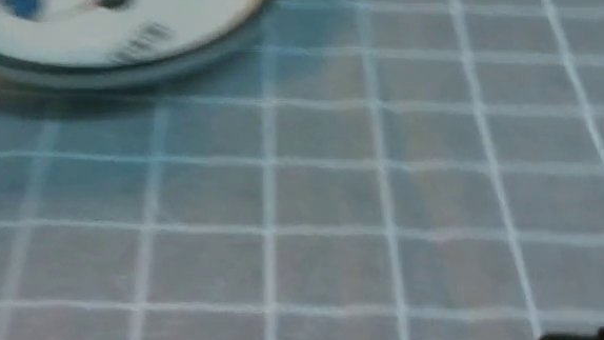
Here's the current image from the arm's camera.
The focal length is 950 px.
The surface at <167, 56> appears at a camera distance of 41.3 centimetres.
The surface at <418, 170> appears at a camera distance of 40.3 centimetres.
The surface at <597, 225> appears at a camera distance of 38.8 centimetres.
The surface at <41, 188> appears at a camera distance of 37.7 centimetres.
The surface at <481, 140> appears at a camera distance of 41.9 centimetres.
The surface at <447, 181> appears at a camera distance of 39.9 centimetres.
